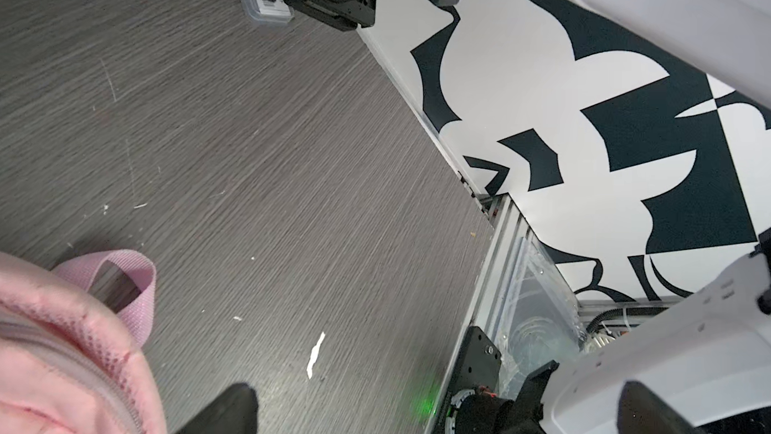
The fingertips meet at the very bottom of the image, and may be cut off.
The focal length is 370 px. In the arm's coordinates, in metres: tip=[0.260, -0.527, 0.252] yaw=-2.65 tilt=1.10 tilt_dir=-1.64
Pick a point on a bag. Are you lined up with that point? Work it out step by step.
Bag: pixel (25, 412)
Where the gripper would land, going straight down: (170, 380)
Error right in the picture ≈ -0.066 m
Error up in the picture ≈ -0.007 m
Picture right, in the arm's axes = (cos(yaw), sin(yaw)) = (cos(-2.65), sin(-2.65)) = (-0.882, -0.472)
Picture up, in the arm's axes = (-sin(yaw), cos(yaw)) = (0.472, -0.882)
Move = error right × picture right + error up × picture up = -0.066 × (-0.882, -0.472) + (-0.007) × (0.472, -0.882) = (0.055, 0.037) m
Goal = tip + move = (0.260, -0.527) + (0.055, 0.037) = (0.315, -0.490) m
Distance to move = √(0.055² + 0.037²) = 0.066 m
Lined up (within 0.02 m)? 0.066 ≥ 0.02, so no
